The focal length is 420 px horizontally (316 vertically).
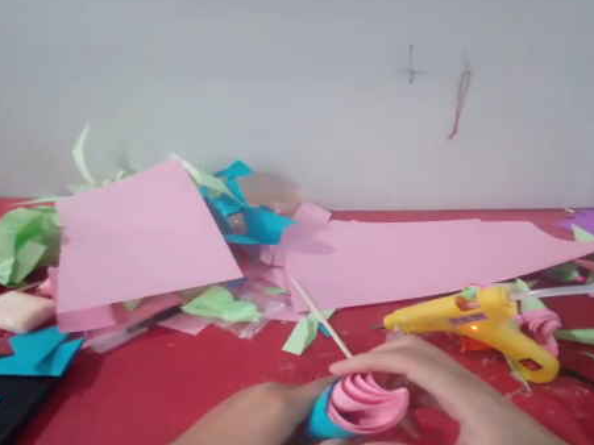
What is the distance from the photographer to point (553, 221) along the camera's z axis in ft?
1.879

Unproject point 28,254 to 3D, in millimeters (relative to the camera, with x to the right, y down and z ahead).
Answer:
(-261, 45, 435)

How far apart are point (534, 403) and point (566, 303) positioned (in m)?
0.175

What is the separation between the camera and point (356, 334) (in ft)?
1.135

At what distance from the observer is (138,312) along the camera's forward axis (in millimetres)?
391

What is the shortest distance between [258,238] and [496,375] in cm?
30.3

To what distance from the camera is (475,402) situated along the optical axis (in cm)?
16.5

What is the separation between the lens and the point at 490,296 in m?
0.267

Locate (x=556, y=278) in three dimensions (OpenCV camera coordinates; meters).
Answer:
(0.264, 0.075, 0.393)

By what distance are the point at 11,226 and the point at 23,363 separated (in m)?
0.187

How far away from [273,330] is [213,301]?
68 millimetres

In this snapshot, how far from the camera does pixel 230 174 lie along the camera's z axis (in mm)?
505

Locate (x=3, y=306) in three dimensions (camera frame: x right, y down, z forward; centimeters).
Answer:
(-26.2, 10.2, 39.0)

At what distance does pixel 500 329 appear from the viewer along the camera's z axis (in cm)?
26.9

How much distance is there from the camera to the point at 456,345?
32.1 centimetres

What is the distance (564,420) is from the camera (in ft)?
0.801

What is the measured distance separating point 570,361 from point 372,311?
174 mm
